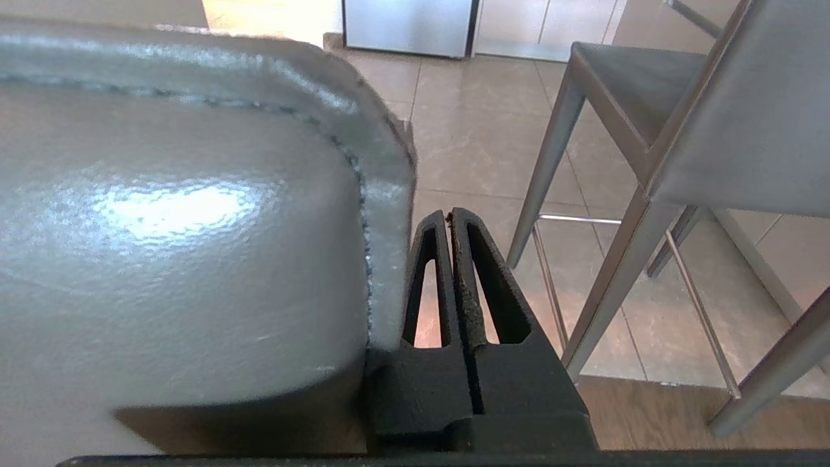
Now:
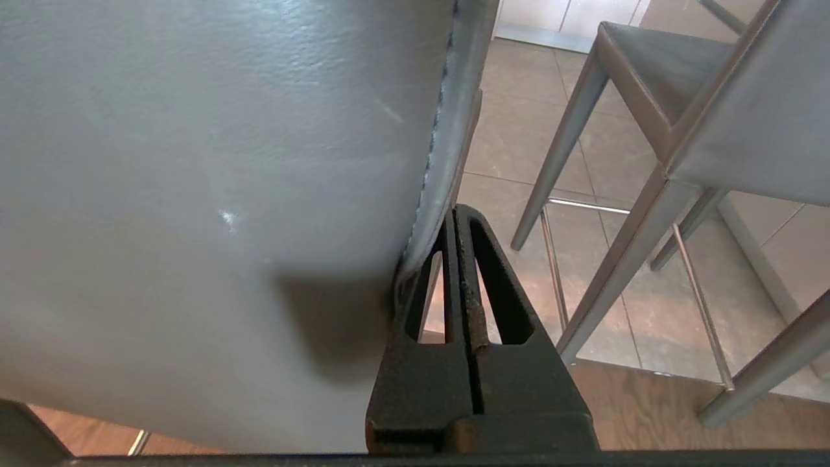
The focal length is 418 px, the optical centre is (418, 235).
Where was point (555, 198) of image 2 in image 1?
[546, 213]
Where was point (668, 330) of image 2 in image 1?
[670, 338]
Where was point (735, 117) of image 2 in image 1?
[708, 139]
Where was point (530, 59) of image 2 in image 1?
[512, 73]
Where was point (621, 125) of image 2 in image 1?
[607, 132]
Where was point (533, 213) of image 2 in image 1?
[525, 231]
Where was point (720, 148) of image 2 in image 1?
[697, 168]
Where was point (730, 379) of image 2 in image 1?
[736, 385]
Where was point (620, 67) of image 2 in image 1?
[595, 88]
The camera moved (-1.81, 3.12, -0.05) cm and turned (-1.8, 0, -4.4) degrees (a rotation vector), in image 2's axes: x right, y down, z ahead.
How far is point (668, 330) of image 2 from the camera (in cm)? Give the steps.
In image 1: (670, 338)
Lens distortion: small
Corrected for the turn = (670, 338) rotated by (1.8, 0, 4.4) degrees = (660, 343)
Shift in y = 343 − 330 = 13 px
Pixels from centre = 343 − 235 = 108 px
Depth = (focal length × move down − pixels from centre × move ahead) / shift = (418 × 3.12 − 108 × (-0.05)) / 13 = (1304.16 − (-5.4)) / 13 = 1309.56 / 13 = 100.7 cm
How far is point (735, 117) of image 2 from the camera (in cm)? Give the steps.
In image 1: (708, 139)
Lens distortion: small
Corrected for the turn = (708, 139) rotated by (1.8, 0, 4.4) degrees = (717, 148)
Shift in y = 148 − 117 = 31 px
Pixels from centre = 148 − 235 = -87 px
Depth = (focal length × move down − pixels from centre × move ahead) / shift = (418 × 3.12 − (-87) × (-0.05)) / 31 = (1304.16 − 4.35) / 31 = 1299.81 / 31 = 41.9 cm
